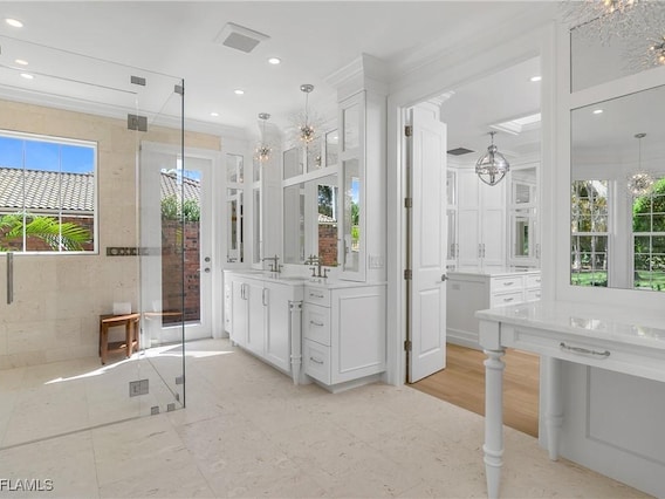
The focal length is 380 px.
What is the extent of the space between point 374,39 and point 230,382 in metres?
3.03

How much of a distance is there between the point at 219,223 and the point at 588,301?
13.6ft

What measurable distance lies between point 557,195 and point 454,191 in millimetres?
3870

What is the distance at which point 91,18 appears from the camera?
2.62 meters

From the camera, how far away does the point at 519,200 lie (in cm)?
566

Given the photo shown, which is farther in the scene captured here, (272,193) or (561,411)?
(272,193)

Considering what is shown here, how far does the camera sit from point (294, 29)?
2.70 metres

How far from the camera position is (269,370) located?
12.2 ft

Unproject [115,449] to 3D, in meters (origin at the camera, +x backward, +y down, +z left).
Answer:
(-2.32, 1.18, 1.28)

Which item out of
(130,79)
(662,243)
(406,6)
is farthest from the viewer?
(130,79)

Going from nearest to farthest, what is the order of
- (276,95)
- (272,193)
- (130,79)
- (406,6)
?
(406,6)
(130,79)
(276,95)
(272,193)

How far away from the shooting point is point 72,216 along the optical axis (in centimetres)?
389

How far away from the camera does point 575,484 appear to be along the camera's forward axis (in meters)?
1.88

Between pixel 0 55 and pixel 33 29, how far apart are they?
0.93 ft

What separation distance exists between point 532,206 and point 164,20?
198 inches

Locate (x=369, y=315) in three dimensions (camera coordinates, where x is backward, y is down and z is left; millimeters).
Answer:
(-3274, 565, -318)

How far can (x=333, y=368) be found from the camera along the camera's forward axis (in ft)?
10.1

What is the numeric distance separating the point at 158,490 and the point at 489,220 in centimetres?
535

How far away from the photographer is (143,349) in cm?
350

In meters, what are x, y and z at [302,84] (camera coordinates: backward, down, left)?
(-3.64, -1.55, 0.28)

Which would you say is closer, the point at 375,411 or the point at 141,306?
the point at 375,411

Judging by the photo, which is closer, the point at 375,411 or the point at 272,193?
the point at 375,411

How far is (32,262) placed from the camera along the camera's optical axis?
349 centimetres
